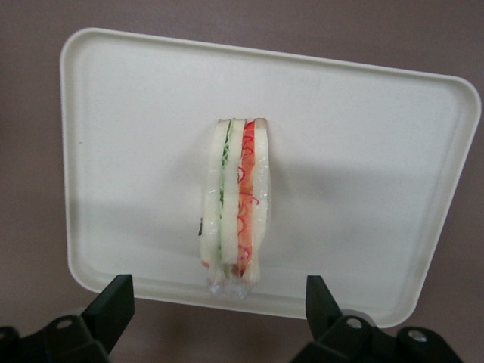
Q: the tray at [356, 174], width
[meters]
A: 0.27m.
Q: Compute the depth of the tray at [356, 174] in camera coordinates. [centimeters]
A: 28cm.
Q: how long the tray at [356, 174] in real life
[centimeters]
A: 38cm.
